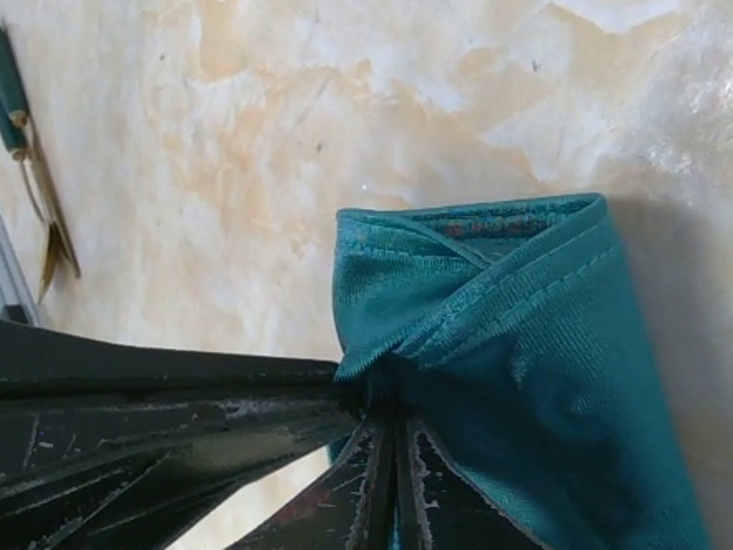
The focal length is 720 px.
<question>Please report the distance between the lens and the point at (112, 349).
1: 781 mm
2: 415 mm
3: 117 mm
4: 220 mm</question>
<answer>3</answer>
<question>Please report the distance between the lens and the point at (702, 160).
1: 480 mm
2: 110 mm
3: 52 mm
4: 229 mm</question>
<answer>2</answer>
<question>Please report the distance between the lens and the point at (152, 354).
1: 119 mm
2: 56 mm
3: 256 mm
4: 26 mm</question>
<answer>1</answer>
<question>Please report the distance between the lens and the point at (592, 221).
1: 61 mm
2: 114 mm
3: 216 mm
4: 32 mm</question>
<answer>2</answer>
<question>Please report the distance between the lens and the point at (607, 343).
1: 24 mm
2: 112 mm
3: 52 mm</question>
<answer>2</answer>
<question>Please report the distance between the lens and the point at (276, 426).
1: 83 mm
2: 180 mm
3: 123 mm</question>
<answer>3</answer>
